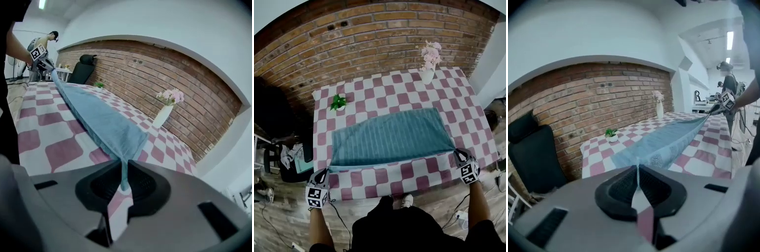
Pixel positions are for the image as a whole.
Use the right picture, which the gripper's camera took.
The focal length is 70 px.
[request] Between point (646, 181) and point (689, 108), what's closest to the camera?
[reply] Point (646, 181) is in front.
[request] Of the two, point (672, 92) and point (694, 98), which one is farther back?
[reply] I'd go with point (694, 98).
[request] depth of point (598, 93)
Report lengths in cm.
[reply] Depth: 60.9 centimetres.
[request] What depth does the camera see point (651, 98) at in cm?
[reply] Around 94.3 centimetres.
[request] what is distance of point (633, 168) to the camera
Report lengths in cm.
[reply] Looks like 9.4 centimetres.
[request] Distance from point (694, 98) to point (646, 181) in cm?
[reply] I'd say 277.5 centimetres.
